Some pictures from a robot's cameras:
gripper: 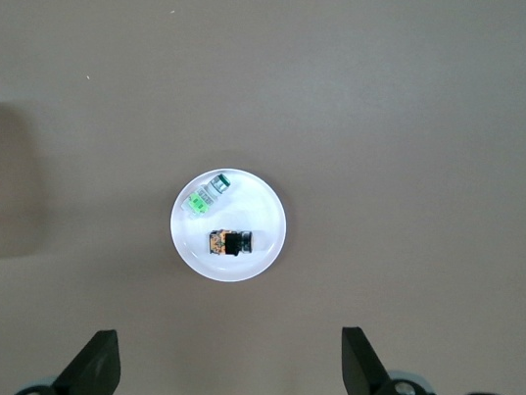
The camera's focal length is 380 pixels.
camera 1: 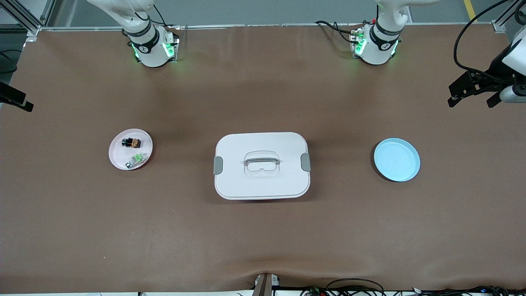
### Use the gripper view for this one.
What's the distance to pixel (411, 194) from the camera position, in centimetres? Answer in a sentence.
Pixel (411, 194) appears at a camera distance of 60.7 cm.

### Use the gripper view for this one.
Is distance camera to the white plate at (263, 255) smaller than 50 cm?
No

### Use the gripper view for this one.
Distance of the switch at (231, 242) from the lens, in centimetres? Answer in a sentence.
Measured from the camera, the switch at (231, 242) is 59.6 cm away.

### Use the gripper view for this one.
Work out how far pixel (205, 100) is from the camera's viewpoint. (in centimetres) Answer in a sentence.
Measured from the camera, pixel (205, 100) is 58.9 cm away.

